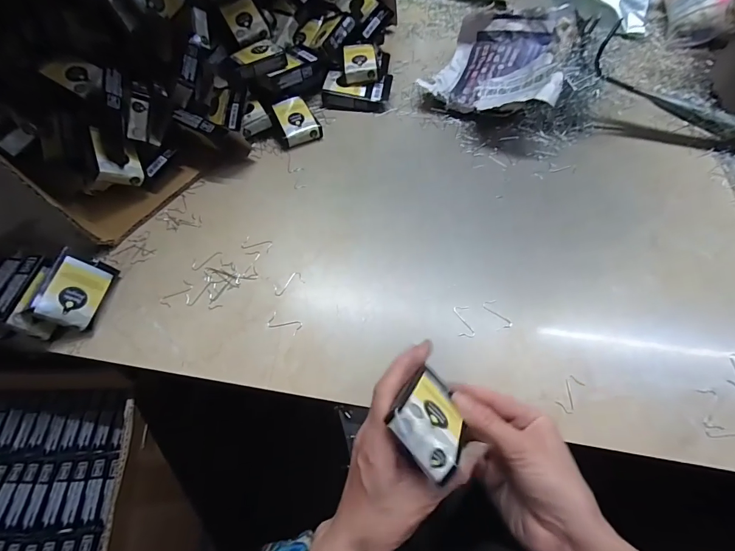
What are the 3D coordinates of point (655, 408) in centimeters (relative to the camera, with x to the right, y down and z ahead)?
(26.7, 12.3, 33.5)

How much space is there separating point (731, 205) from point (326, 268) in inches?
19.50

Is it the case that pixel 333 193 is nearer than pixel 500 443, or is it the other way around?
pixel 500 443

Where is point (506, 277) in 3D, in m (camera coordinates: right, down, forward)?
(0.154, 0.003, 0.402)

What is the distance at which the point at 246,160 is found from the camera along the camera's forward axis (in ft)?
1.64

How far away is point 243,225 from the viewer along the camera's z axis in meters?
0.45

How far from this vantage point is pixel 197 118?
453mm

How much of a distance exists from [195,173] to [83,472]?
15.07 inches

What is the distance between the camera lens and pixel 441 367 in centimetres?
35.7

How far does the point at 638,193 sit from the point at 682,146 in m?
0.11

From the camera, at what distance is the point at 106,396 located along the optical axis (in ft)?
1.49

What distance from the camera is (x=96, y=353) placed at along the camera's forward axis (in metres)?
0.38

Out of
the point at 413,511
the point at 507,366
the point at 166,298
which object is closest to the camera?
the point at 413,511

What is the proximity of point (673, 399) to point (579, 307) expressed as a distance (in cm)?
11.2

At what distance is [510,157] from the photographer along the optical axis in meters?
0.49

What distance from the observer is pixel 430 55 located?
2.003 feet

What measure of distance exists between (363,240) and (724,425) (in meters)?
0.39

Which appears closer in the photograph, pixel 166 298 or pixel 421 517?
pixel 421 517

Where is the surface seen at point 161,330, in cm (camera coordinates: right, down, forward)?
(-21.5, 5.8, 38.2)

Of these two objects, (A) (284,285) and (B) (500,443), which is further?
(A) (284,285)

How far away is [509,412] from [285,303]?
0.798 ft

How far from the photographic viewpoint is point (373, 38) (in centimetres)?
57.1

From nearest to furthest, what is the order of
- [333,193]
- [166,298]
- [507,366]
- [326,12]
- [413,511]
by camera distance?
1. [413,511]
2. [507,366]
3. [166,298]
4. [333,193]
5. [326,12]
